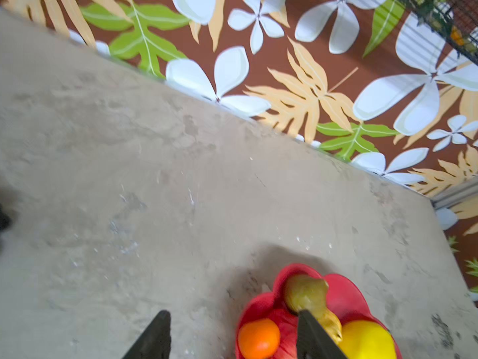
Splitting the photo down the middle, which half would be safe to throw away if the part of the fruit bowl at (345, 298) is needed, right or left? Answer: left
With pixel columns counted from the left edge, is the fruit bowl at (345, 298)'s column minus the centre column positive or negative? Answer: positive
